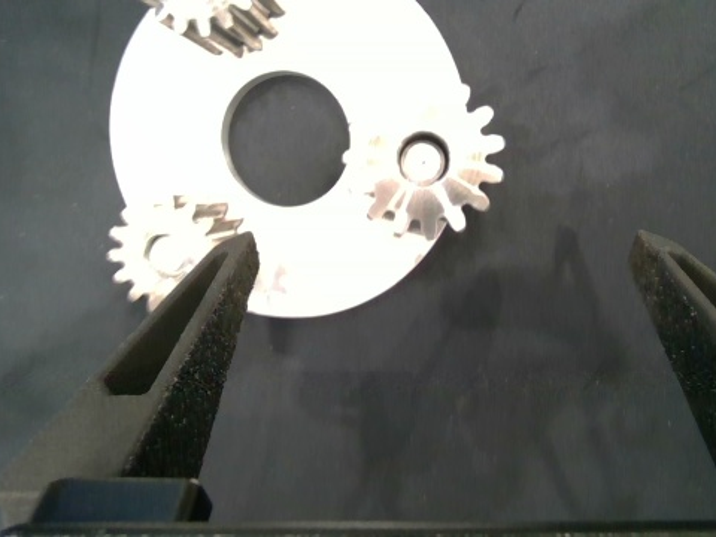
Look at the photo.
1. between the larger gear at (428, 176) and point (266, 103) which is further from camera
point (266, 103)
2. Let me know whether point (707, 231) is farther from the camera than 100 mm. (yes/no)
Yes
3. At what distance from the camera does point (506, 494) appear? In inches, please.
7.9
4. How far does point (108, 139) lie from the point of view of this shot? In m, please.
0.203
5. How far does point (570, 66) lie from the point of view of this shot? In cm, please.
16.8
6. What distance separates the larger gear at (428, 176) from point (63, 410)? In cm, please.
11.2
